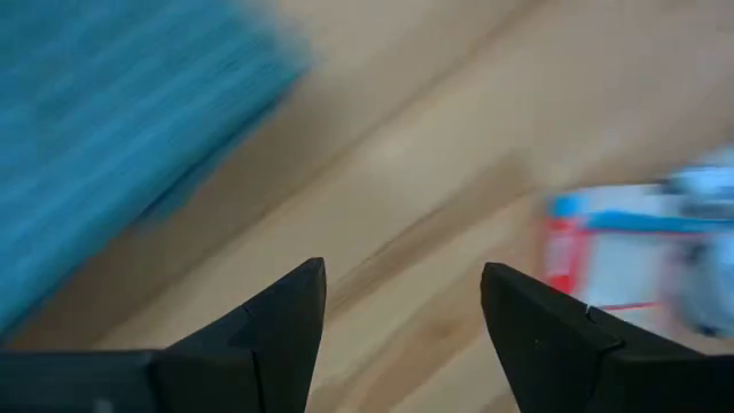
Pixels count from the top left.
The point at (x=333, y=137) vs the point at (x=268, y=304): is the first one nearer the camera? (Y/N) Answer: N.
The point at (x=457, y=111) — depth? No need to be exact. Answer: 0.21 m.
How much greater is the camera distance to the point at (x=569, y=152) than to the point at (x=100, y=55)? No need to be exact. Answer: 0.08 m.
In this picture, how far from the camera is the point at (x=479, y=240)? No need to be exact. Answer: 0.22 m.
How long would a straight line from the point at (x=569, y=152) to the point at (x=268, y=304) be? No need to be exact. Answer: 0.21 m.
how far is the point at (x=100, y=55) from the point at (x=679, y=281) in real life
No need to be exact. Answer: 0.34 m.
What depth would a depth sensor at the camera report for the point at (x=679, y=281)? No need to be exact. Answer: 0.24 m.
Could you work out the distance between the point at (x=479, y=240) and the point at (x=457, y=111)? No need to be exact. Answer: 0.08 m.
